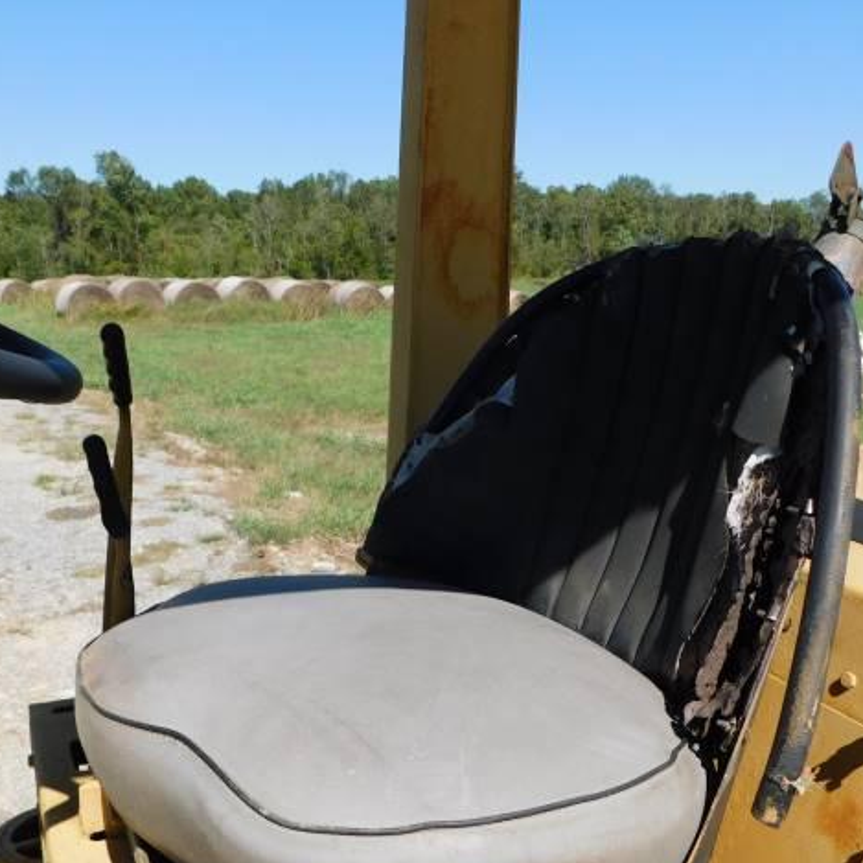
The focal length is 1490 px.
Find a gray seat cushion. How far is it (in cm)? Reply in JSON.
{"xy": [391, 759], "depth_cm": 100.2}
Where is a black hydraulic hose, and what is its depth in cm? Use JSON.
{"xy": [823, 549], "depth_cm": 102.4}
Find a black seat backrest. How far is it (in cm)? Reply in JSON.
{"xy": [628, 459], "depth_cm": 131.5}
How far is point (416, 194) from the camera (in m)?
1.78
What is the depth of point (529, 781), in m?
1.00
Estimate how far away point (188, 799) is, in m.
1.01
